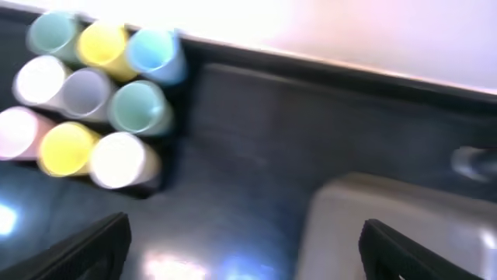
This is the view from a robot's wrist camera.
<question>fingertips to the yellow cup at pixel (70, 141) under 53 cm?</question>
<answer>Yes</answer>
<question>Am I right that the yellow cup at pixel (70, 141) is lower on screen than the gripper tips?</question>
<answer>No</answer>
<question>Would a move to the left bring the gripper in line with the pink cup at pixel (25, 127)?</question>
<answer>Yes</answer>
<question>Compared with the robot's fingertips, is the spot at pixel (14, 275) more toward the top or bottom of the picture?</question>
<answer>Bottom</answer>
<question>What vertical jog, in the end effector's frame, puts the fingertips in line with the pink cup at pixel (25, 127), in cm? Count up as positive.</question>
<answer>-8.2</answer>
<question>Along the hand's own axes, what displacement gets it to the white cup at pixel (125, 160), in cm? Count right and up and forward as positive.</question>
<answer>-16.8, -10.9, 21.2</answer>
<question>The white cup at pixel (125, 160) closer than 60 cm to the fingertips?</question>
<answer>Yes</answer>
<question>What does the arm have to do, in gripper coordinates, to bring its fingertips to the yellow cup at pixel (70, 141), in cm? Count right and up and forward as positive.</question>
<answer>-25.6, -9.4, 23.8</answer>
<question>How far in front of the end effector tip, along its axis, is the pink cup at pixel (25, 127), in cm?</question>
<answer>25.7</answer>
